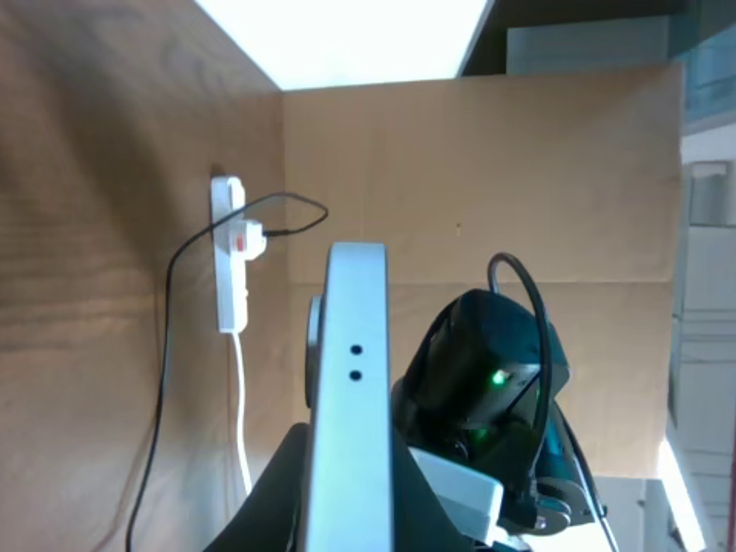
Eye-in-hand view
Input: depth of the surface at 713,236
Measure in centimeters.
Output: Maybe 303.8 cm.
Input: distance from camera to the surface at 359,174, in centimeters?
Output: Looks like 103.9 cm.
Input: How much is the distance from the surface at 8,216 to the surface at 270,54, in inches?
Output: Around 24.6 in.
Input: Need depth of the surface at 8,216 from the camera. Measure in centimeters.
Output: 29.0 cm from the camera.
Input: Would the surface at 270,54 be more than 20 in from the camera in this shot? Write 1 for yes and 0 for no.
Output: 1
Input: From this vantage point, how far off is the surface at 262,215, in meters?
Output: 0.886 m, roughly.
